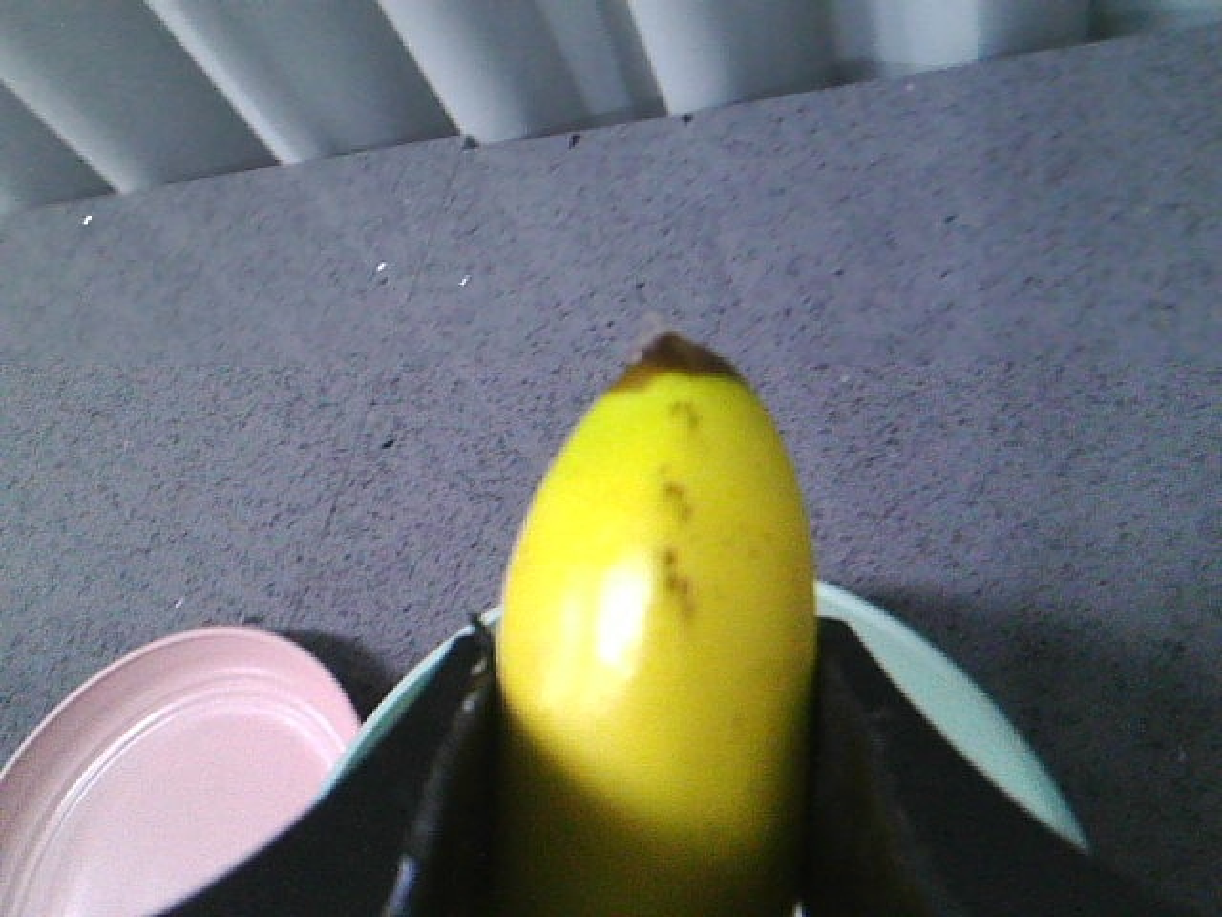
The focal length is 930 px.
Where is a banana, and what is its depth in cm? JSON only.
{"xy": [655, 644], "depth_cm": 8.9}
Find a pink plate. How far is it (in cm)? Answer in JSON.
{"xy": [176, 763], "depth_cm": 38.5}
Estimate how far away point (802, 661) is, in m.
0.097
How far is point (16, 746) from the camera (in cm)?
42.7
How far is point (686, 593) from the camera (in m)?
0.090
